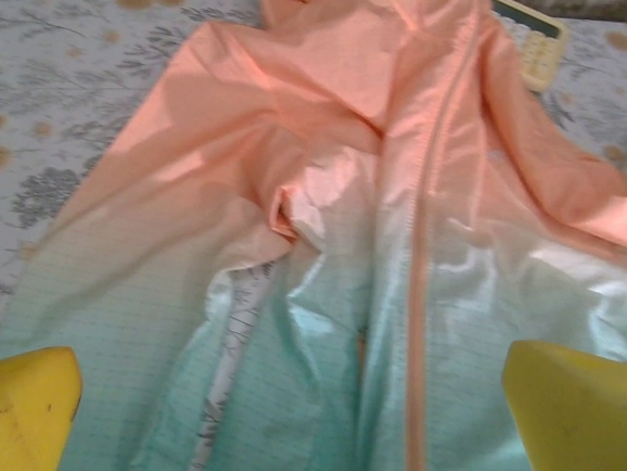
**How far is the long orange zipper located at (x=420, y=277) beyond where the jaws currently end, along the gripper axis?
(a) 4.7 in
(b) 7.8 in
(c) 13.0 in**
b

**Right or left: which way to slide the gripper toward the long orange zipper located at (x=420, y=277)?
(a) left
(b) right**
b

